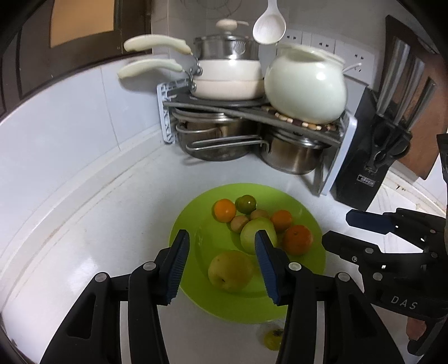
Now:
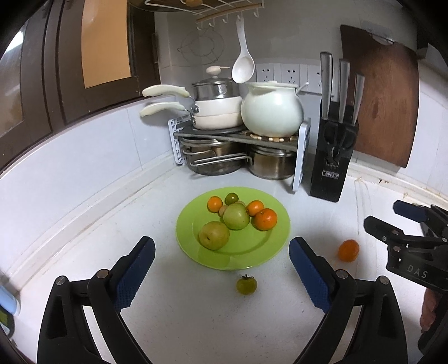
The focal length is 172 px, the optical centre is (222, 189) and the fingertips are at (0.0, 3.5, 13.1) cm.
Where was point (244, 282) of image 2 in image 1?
[274, 339]
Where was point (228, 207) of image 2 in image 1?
[249, 223]
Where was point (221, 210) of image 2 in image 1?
[234, 222]
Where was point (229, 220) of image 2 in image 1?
[252, 244]
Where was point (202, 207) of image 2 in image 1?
[205, 212]
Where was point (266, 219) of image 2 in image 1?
[302, 243]
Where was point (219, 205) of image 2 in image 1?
[232, 215]
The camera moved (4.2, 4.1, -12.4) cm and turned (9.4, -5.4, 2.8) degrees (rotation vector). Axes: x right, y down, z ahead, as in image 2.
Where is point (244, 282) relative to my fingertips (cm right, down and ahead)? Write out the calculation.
Same point in image 1: (274, 339)
Lens distortion: too large to triangulate
Estimated depth ≈ 21.3 cm
Right of the camera ≈ 3.1 cm
Down from the camera ≈ 12.9 cm
Offset = (right, down, depth) − fingertips = (3.1, 12.9, 21.3) − (0.0, 3.5, 13.1) = (3.1, 9.4, 8.2) cm
Would the fingertips close on that exact spot? no
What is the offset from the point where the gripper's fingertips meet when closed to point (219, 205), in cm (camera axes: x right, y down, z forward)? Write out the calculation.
Same point in image 1: (232, 215)
Lens distortion: small
With the camera's turn undone = (232, 215) rotated by (-9.4, 5.4, -2.8) degrees = (251, 244)
Shift in y = 244 − 205 = 39 px
Pixels from centre = 244 − 189 = 55 px
Depth = (focal length × move down − pixels from centre × move ahead) ÷ shift = (172 × 4.1 − 55 × (-12.4)) ÷ 39 = (705.2 − (-682)) ÷ 39 = 1387.2 ÷ 39 = 35.6 cm
Right of the camera ≈ -0.4 cm
Down from the camera ≈ 3.3 cm
Offset = (right, down, depth) − fingertips = (-0.4, 3.3, 35.6) − (0.0, 3.5, 13.1) = (-0.4, -0.2, 22.5) cm
Would the fingertips close on that exact spot? no
